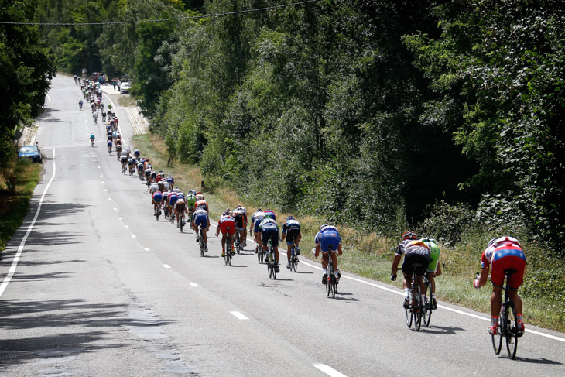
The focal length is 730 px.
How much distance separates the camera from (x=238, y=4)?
51750 millimetres

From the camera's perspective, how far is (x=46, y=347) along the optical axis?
9.85 m

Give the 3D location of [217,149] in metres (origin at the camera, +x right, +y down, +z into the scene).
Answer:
(-5.22, -3.09, 58.50)

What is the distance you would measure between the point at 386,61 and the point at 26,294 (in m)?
21.2

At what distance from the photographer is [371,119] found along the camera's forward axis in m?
34.2

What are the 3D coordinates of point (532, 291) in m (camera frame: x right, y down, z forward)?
(5.48, 2.26, 16.09)

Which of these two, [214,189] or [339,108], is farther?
[214,189]

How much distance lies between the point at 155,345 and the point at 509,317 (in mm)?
5318

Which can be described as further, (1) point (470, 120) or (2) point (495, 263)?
(1) point (470, 120)

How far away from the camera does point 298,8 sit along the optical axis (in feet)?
132

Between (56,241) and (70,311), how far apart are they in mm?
18298

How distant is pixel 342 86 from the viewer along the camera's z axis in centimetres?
3572

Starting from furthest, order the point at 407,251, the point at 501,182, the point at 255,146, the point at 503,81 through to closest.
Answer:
the point at 255,146, the point at 501,182, the point at 503,81, the point at 407,251

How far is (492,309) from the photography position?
9594 mm

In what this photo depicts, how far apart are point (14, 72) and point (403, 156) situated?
19.9 m

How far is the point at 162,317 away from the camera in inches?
496

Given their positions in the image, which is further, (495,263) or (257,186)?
(257,186)

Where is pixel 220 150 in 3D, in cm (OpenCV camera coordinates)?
(-490, -302, 5838)

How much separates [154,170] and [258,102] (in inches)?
728

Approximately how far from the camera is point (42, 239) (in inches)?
1261

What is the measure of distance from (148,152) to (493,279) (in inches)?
2791

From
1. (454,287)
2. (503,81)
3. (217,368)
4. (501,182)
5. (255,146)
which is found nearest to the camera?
(217,368)

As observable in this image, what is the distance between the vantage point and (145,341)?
10203mm
